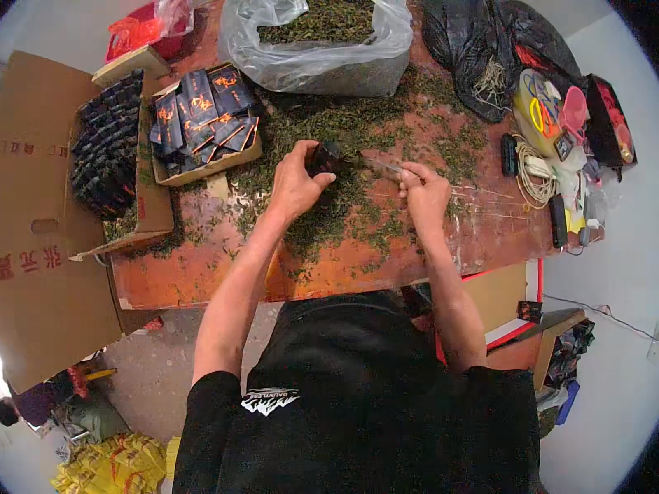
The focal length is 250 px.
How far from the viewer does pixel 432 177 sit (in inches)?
14.23

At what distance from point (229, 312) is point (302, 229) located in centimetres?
23.3

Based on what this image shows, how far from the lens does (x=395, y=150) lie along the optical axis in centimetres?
49.4

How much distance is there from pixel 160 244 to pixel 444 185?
579 millimetres

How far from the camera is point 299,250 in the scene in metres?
0.502

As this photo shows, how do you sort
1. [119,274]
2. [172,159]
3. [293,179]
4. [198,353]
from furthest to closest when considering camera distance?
[119,274]
[172,159]
[293,179]
[198,353]

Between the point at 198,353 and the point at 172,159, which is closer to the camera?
the point at 198,353

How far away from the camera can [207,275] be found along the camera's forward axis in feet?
1.632

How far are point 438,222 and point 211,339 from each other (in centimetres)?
36.8

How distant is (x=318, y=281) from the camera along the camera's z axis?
514mm

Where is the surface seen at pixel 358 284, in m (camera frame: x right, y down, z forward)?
(0.060, 0.078, 0.517)

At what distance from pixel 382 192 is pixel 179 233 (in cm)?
44.1

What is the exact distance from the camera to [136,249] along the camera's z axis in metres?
0.471

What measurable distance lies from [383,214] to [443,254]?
18.0cm

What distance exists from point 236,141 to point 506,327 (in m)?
1.106

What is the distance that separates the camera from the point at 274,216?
0.358 meters

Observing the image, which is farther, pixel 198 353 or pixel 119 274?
pixel 119 274

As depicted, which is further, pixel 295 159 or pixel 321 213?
pixel 321 213

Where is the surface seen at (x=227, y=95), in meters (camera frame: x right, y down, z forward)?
(-0.180, -0.278, 0.371)

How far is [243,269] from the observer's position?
0.334 m

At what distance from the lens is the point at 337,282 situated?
0.516 m

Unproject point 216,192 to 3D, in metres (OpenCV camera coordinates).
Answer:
(-0.229, -0.112, 0.471)

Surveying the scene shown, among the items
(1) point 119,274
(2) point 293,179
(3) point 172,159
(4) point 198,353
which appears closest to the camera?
(4) point 198,353
